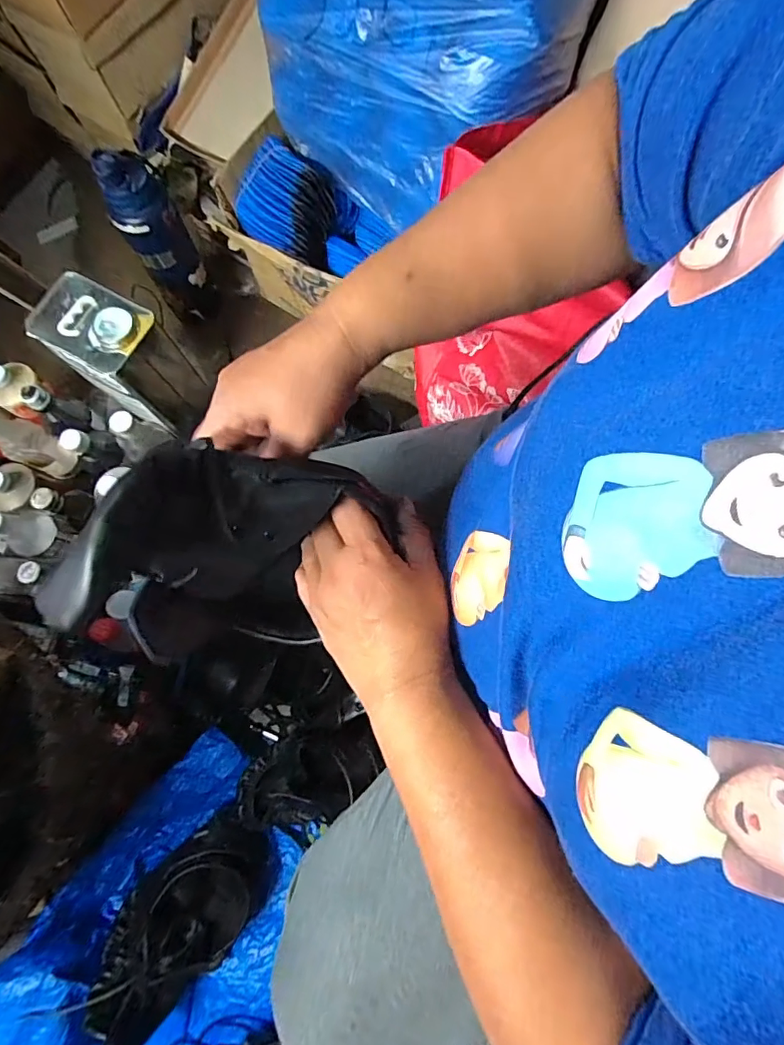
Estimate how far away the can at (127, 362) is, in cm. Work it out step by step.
Edges: (46, 291), (196, 404)
Real span ≈ 29.5 cm
Apparent span = √((196 − 46)² + (404 − 291)²) = 188 px
Focal length ≈ 500 px
Distance from the camera = focal length × real span ÷ apparent span = 500 × 29.5 ÷ 188 = 78.5 cm
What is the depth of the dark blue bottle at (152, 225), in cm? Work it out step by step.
Edges: (109, 151), (200, 319)
Real span ≈ 29.9 cm
Apparent span = √((200 − 109)² + (319 − 151)²) = 191 px
Distance from the camera = focal length × real span ÷ apparent span = 500 × 29.9 ÷ 191 = 78.3 cm
